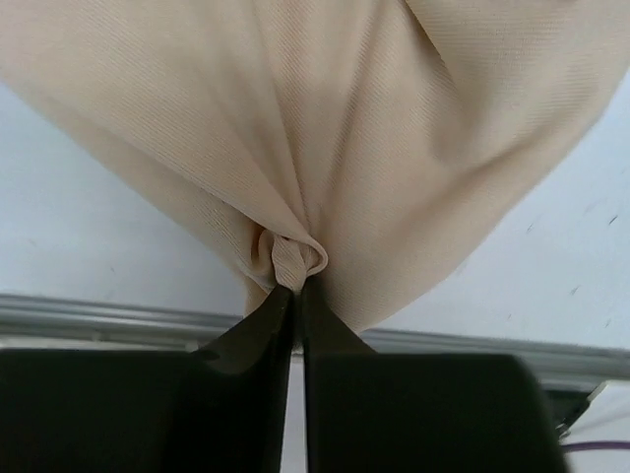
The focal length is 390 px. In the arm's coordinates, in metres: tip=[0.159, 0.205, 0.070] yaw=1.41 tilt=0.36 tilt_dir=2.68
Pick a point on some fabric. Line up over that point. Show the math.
Fabric: pixel (350, 142)
Going straight down, the gripper lands at: (291, 215)
Offset right in the image ≈ 0.023 m
Offset up in the image ≈ 0.047 m
Image right, in the arm's axes = (cos(yaw), sin(yaw)) = (cos(1.41), sin(1.41)) = (0.160, 0.987)
Image up, in the arm's axes = (-sin(yaw), cos(yaw)) = (-0.987, 0.160)
Move = offset right * image right + offset up * image up = 0.023 * (0.160, 0.987) + 0.047 * (-0.987, 0.160) = (-0.043, 0.030) m
New position = tip + move = (0.159, 0.205) + (-0.043, 0.030) = (0.116, 0.235) m
Length of the move = sqrt((-0.043)^2 + 0.030^2) = 0.052 m
Already lined up (within 0.02 m)? 0.052 >= 0.02, so no
